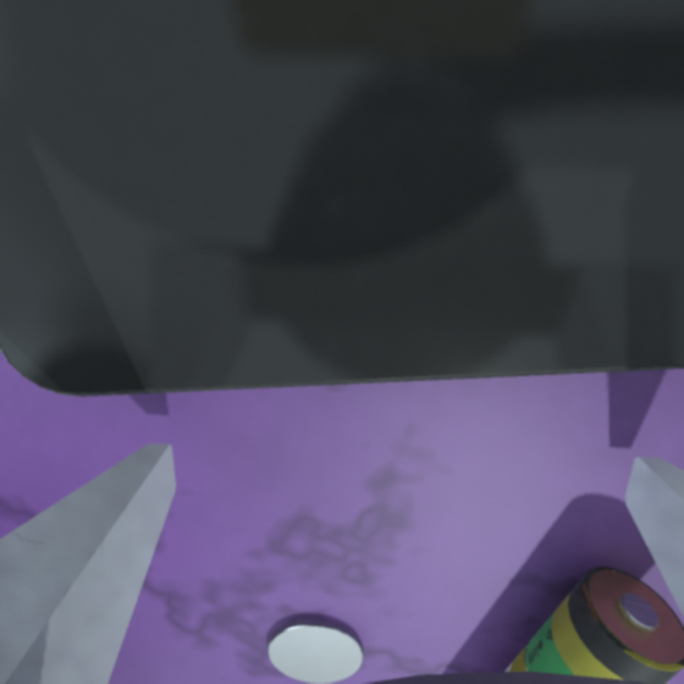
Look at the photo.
Is it the phone at (338, 191) or the coin at (315, 650) that's closer to the camera?
A) the coin
B) the phone
B
Please determine how far apart point (242, 395) and the phone at (338, 191) are.
A) 1.7 inches
B) 3.6 inches
A
What's the distance from my viewpoint to point (112, 679)?
A) 10.3 inches
B) 31.3 inches
C) 5.9 inches
D) 17.9 inches
C
